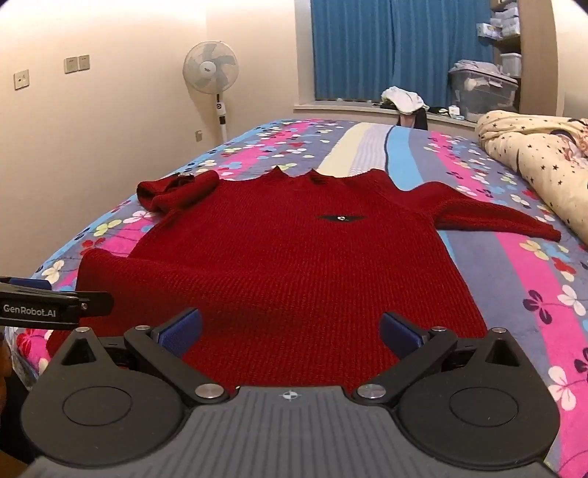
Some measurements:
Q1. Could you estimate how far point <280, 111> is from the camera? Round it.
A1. about 206 centimeters

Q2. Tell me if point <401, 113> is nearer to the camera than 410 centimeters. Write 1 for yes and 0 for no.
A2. 1

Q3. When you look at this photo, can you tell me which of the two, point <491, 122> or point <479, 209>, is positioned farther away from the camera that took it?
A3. point <491, 122>

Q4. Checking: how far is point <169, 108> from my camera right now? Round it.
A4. about 168 centimeters

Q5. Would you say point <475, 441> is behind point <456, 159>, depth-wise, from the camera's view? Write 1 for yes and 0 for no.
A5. 0

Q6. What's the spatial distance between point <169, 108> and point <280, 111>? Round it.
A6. about 89 centimeters

